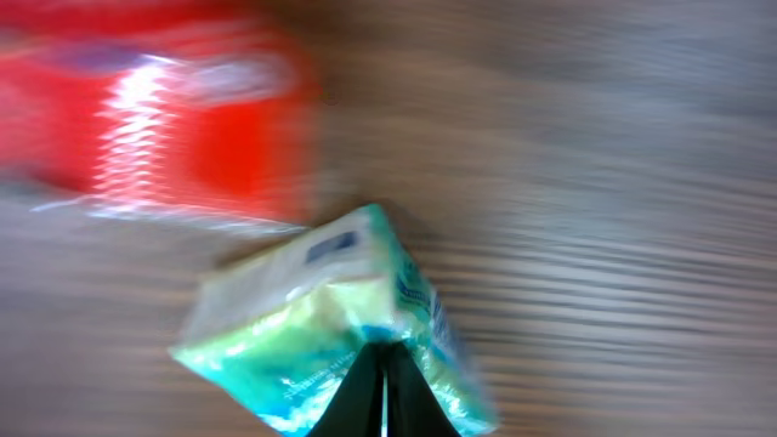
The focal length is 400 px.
Which direction, as seen by the camera, would carry the orange plastic-wrapped tissue pack at <158, 90> away from the small green packet at <333, 293> rather than toward it: left or right?
Answer:
left
To grab the orange plastic-wrapped tissue pack at <158, 90>, should the gripper head left or right in the camera's view?
Answer:
left
